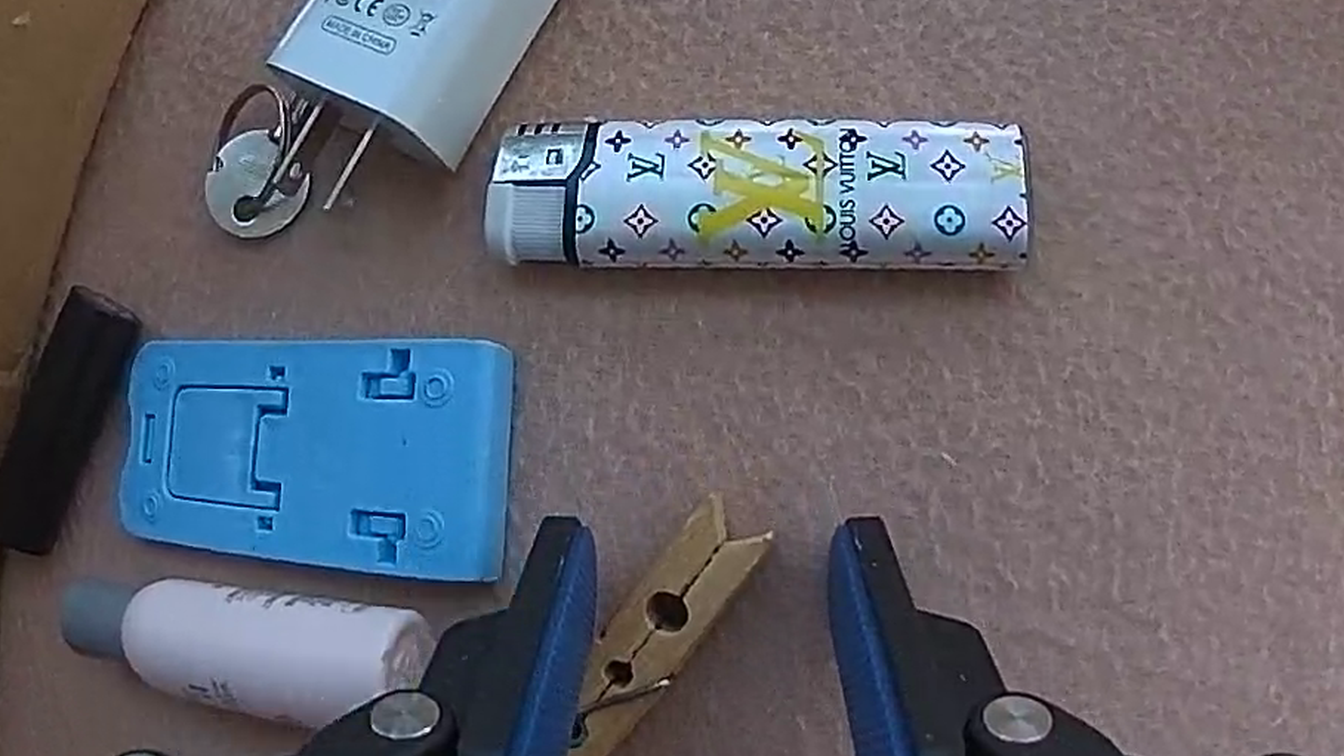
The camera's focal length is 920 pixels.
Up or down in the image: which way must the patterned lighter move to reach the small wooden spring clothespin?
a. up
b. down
b
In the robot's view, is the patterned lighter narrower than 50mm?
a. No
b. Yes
b
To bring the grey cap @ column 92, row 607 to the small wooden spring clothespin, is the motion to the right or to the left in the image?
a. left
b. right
b
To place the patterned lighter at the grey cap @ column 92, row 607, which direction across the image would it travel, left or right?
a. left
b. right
a
